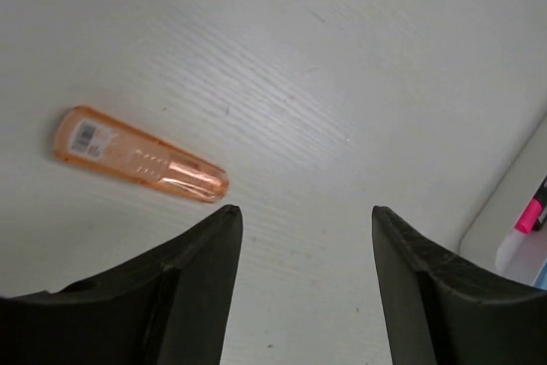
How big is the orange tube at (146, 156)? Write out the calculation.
Actual span: about 8.5 cm
Endpoints: (59, 128), (228, 184)
Span in pixels = sqrt((228 - 59)^2 + (184 - 128)^2) = 178 px
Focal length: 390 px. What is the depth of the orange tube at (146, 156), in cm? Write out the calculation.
Depth = focal length * actual span / span in pixels = 390 * 8.5 / 178 = 18.6 cm
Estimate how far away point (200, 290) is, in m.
0.101
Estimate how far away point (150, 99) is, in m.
0.202
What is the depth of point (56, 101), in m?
0.179
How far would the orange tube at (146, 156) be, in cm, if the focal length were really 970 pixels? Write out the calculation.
Depth = focal length * actual span / span in pixels = 970 * 8.5 / 178 = 46.3 cm
